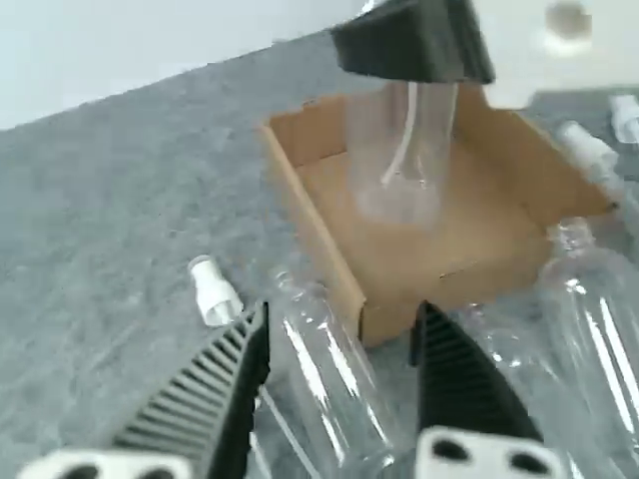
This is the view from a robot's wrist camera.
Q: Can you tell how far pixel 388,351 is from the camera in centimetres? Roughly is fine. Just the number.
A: 26
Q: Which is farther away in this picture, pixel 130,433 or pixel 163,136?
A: pixel 163,136
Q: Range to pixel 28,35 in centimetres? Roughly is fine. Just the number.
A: 45
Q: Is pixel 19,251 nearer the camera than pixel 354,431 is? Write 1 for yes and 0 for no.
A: 0
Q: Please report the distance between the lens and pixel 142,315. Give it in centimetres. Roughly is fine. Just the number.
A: 30
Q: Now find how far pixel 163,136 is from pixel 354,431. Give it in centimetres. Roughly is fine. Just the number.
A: 32
